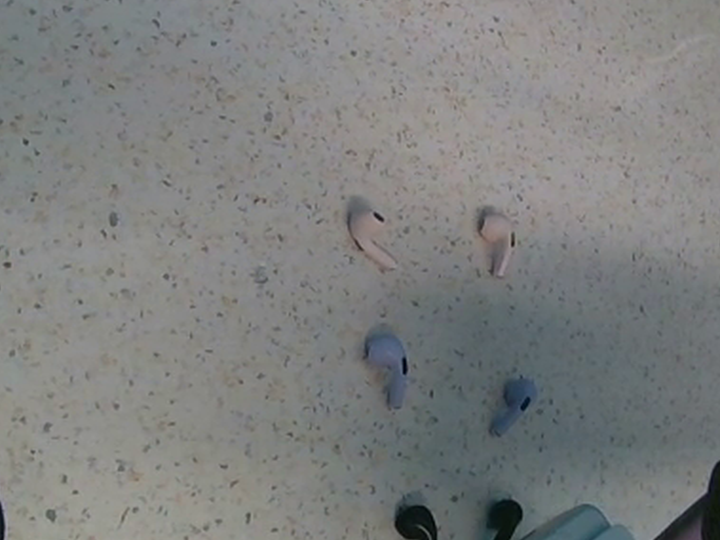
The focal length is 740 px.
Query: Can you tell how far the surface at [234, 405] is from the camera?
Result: 0.292 m
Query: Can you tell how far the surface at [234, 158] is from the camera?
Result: 0.310 m
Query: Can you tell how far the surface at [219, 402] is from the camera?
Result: 0.289 m
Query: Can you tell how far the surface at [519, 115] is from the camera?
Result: 0.418 m
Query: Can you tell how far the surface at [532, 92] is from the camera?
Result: 0.428 m
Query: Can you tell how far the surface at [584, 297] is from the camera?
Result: 0.421 m
